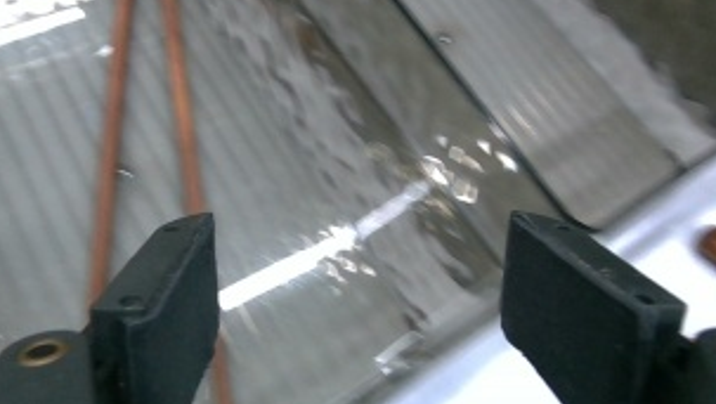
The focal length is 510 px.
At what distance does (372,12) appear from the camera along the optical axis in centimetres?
20.3

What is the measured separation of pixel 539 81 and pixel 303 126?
0.481 feet

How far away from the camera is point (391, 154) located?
21.9 centimetres

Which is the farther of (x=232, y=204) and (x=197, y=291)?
(x=232, y=204)

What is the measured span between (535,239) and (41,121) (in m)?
0.218

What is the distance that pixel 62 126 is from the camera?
22.0 cm

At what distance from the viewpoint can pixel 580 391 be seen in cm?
8.1

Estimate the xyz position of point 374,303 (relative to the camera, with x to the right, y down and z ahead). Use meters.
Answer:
(0.007, 0.043, 0.216)

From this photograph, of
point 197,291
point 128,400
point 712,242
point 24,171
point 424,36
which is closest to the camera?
point 128,400

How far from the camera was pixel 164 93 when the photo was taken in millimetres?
237

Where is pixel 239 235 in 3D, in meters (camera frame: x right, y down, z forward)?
(-0.050, 0.014, 0.215)

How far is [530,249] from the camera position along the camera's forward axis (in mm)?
92

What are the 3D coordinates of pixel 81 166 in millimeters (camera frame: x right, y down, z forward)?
(-120, -15, 213)

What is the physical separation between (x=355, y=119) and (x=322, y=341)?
3.62 inches

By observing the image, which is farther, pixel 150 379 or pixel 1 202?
pixel 1 202

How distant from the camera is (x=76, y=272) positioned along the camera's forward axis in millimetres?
193

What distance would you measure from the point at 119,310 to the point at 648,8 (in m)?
0.292

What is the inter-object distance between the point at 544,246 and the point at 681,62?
23.2cm

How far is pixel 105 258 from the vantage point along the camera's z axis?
0.648 feet

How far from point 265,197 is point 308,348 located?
6.8 centimetres

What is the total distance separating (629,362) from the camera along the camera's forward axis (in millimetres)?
71

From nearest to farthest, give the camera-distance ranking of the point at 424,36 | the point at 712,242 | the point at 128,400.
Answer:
the point at 128,400
the point at 424,36
the point at 712,242

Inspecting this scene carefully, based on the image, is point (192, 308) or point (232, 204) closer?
point (192, 308)
